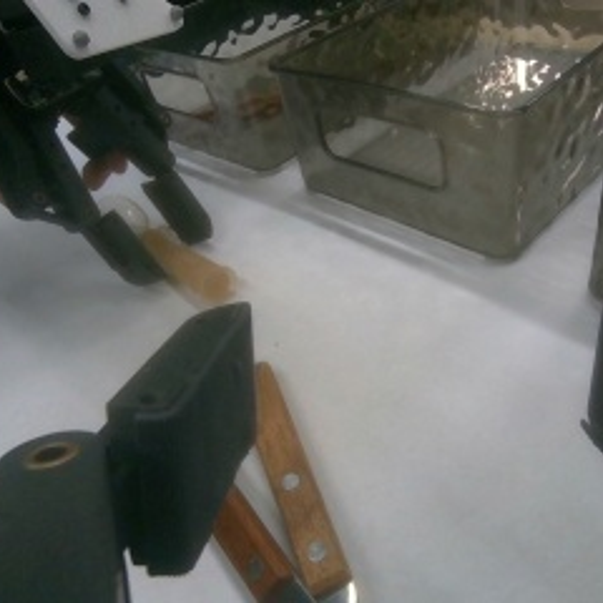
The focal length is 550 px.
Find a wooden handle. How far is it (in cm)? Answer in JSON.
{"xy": [310, 528], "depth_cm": 16.7}
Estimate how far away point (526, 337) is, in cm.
22.8
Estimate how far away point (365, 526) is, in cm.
17.9
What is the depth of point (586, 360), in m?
0.215
